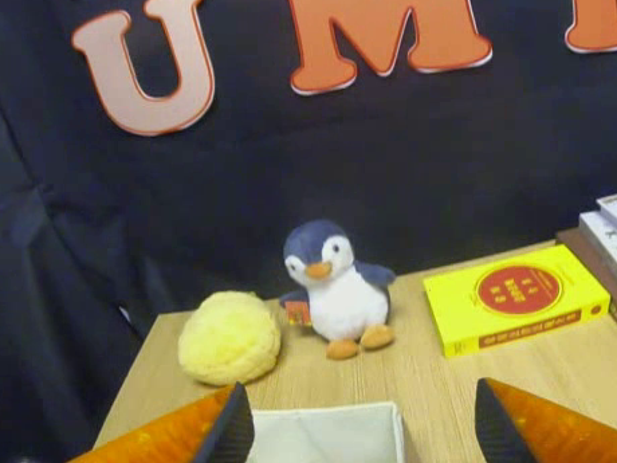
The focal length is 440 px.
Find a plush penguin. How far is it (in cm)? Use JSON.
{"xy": [341, 281], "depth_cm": 61.3}
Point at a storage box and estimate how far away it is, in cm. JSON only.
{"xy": [344, 436], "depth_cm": 36.6}
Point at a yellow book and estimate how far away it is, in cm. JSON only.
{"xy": [514, 299], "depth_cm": 61.9}
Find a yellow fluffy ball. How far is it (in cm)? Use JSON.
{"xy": [230, 337], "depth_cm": 57.1}
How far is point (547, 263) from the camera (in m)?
0.685
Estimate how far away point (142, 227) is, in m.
0.898
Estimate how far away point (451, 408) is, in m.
0.493
